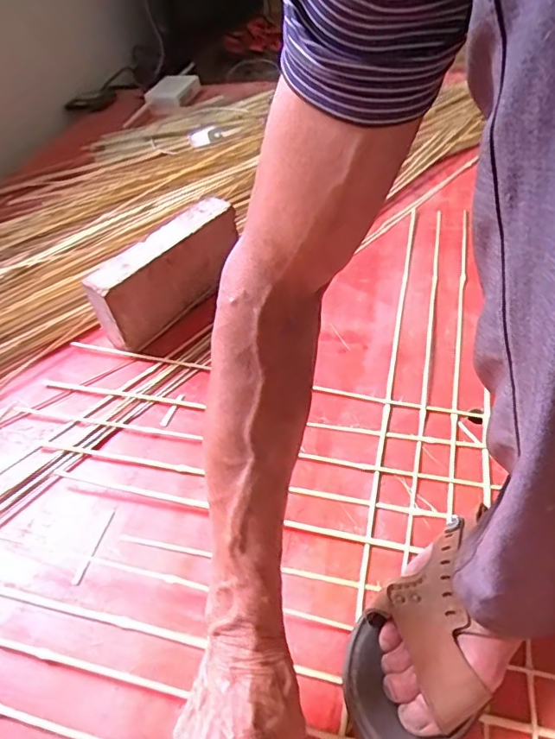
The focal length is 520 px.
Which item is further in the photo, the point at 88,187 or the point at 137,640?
the point at 88,187

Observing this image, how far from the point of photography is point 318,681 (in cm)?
40.9

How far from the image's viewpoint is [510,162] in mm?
162

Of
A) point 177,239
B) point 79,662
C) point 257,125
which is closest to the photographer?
point 79,662

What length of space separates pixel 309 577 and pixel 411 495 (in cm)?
13.0

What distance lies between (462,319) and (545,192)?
0.546 meters

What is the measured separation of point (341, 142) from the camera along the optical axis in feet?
0.848

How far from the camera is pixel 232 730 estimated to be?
31.3 cm

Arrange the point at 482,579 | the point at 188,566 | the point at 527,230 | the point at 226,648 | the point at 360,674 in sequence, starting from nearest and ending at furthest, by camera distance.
the point at 527,230
the point at 482,579
the point at 226,648
the point at 360,674
the point at 188,566

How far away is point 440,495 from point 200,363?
0.330 meters

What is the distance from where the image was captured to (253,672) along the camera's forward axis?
1.086 feet

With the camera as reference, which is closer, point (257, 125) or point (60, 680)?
point (60, 680)

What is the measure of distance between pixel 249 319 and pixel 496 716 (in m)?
0.339

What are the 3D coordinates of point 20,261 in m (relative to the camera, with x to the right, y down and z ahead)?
(-0.392, -0.165, 0.797)

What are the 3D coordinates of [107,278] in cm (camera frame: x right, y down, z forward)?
(-20.5, -11.0, 63.1)

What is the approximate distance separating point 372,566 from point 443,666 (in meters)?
0.112

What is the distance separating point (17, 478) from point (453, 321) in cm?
55.6

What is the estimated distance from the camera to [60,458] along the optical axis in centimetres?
58.4

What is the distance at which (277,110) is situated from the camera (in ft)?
0.925

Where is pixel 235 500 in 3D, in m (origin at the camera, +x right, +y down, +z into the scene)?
(-0.028, 0.088, 0.350)

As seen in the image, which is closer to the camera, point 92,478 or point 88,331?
point 92,478

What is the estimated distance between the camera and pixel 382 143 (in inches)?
10.28

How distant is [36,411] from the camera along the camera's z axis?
0.645 meters
